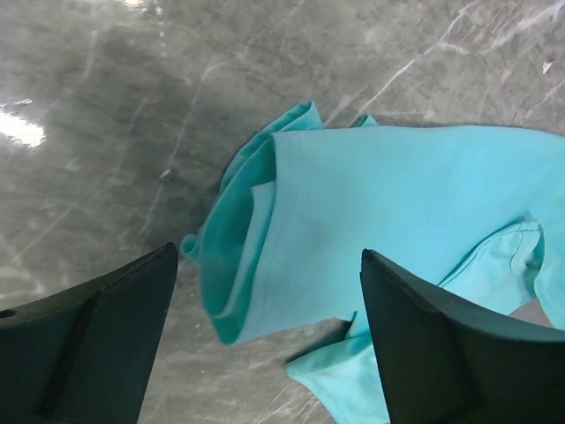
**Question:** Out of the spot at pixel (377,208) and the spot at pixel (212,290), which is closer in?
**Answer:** the spot at pixel (212,290)

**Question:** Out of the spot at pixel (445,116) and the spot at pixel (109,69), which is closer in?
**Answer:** the spot at pixel (109,69)

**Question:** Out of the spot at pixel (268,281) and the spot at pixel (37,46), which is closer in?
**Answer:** the spot at pixel (37,46)

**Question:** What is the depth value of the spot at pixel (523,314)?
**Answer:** 17.8in

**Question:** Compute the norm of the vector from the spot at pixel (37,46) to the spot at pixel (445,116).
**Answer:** 9.5in

